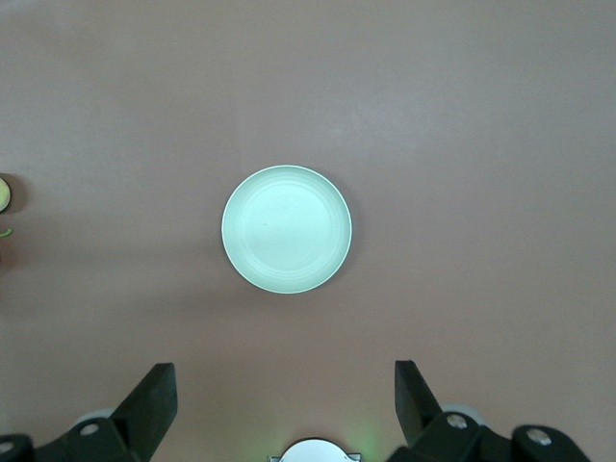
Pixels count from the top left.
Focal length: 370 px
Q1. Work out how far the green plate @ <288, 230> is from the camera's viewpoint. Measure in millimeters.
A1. Roughly 656 millimeters from the viewpoint.

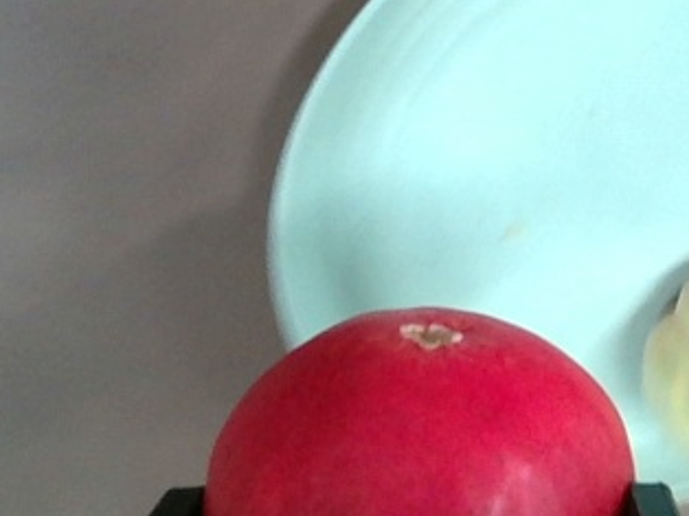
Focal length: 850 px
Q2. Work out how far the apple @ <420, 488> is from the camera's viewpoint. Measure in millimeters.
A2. Roughly 119 millimeters from the viewpoint.

